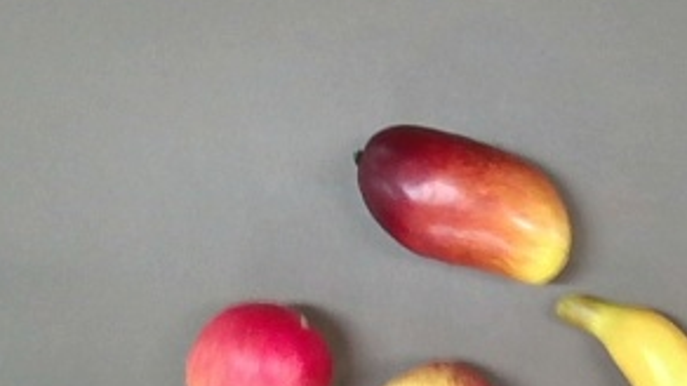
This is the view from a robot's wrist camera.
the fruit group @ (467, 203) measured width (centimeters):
6.4
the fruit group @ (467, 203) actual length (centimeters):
11.4
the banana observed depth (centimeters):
46.1
